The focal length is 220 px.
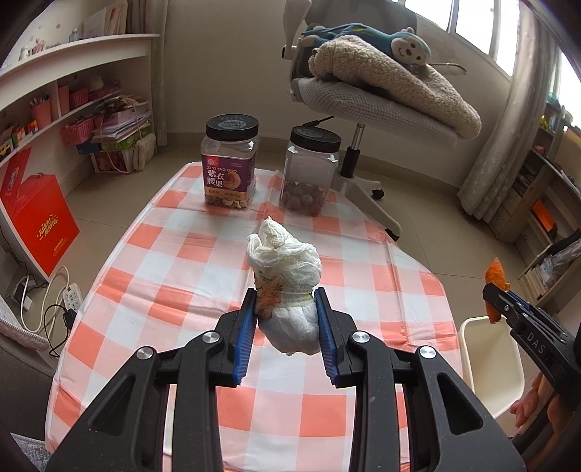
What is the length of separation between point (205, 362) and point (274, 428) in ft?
0.685

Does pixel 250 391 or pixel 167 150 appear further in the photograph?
pixel 167 150

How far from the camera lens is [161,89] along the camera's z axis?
0.864m

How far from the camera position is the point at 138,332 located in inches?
9.25

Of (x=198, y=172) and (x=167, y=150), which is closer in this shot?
(x=198, y=172)

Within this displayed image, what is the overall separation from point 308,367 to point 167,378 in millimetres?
224

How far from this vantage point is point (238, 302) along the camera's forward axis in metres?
0.295

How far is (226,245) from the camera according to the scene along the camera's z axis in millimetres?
365

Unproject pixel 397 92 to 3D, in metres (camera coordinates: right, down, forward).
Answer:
(0.255, -0.339, 0.382)

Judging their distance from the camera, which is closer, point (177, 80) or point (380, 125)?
point (380, 125)

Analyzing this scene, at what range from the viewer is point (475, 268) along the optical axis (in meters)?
0.809

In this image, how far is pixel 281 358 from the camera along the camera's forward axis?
0.823 ft

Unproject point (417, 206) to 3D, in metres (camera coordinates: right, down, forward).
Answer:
(0.726, -0.186, 1.076)

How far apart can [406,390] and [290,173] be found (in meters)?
0.379

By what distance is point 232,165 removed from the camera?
0.360 meters

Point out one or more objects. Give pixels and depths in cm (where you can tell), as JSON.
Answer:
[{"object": "bin", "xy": [490, 367]}, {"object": "crumpled white tissue wad", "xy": [287, 287], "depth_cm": 10.7}]

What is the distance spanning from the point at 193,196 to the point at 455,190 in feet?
5.391

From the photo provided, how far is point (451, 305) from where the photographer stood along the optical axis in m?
0.646
